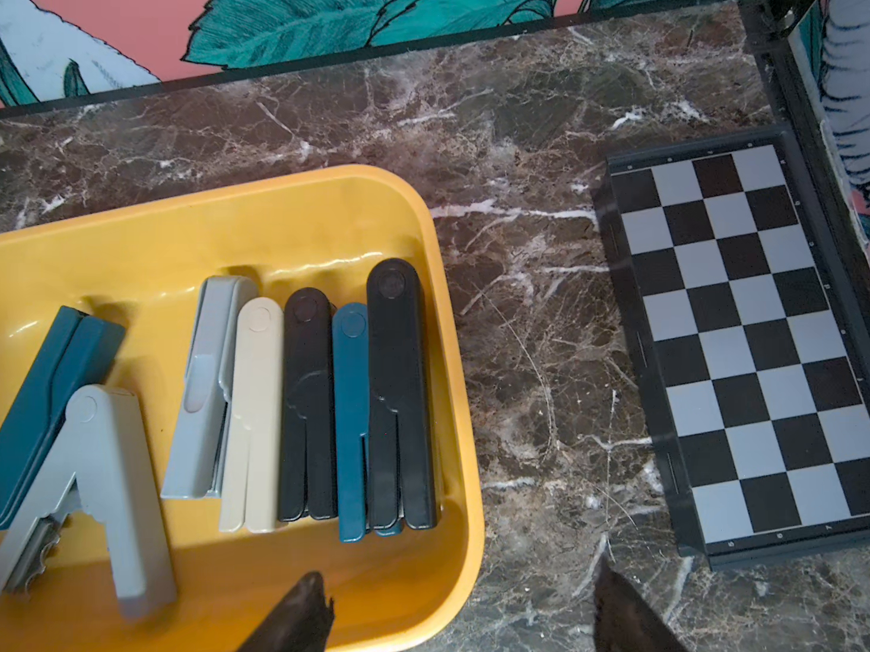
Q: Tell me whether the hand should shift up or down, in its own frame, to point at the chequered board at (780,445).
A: down
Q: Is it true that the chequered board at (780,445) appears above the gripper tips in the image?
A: yes
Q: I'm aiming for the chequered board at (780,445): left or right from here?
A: right
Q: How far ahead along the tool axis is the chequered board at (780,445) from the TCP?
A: roughly 0.127 m
